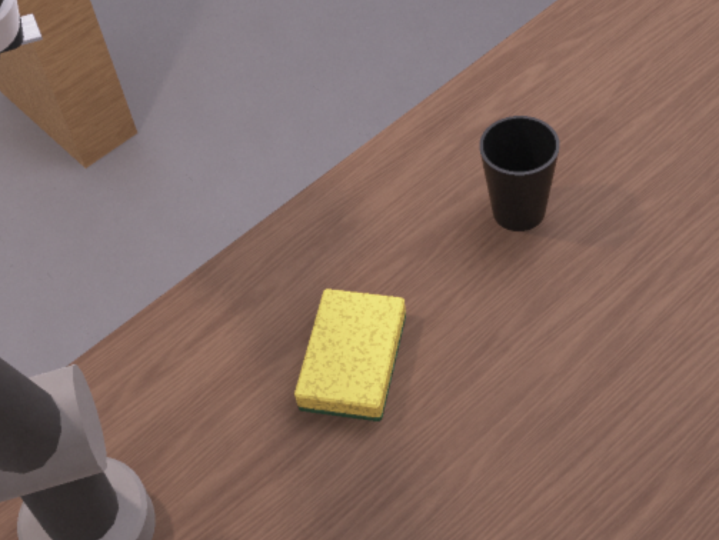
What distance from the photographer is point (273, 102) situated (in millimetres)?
2283

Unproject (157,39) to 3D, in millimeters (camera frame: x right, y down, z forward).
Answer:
(-396, -454, 2420)

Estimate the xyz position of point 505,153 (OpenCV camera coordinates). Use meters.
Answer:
(0.132, -0.105, 1.107)

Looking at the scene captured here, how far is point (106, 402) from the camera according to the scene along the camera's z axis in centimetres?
105.2

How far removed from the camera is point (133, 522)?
0.942 meters

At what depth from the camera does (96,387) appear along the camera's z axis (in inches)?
41.82

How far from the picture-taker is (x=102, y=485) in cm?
91.3

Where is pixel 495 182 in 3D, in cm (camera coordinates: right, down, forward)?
(11.8, -7.7, 106.5)

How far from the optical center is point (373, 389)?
3.290 feet

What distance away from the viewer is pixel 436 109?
1.221 m

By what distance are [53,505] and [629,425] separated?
17.88 inches

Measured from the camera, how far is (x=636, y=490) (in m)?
0.953

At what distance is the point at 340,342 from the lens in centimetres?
103.4
